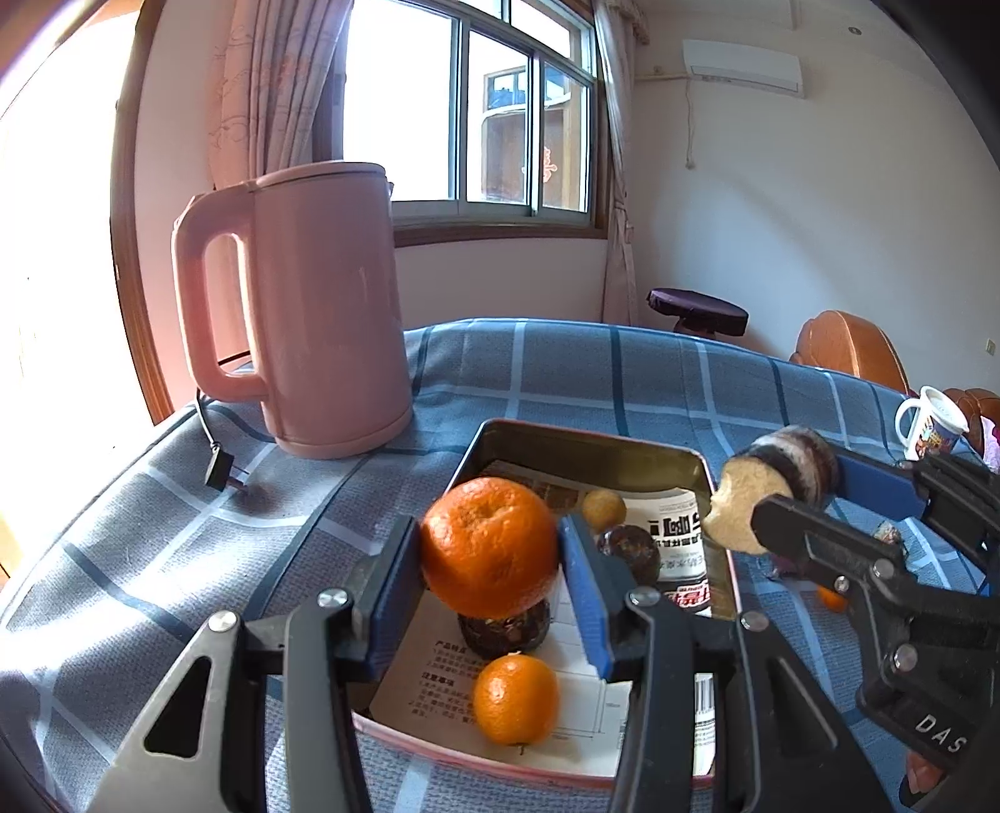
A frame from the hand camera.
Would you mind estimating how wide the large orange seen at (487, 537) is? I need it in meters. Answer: Width-wise, the large orange seen at (487, 537) comes in at 0.041m.
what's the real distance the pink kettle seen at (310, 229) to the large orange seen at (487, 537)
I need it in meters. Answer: The distance separating the pink kettle seen at (310, 229) and the large orange seen at (487, 537) is roughly 0.231m.
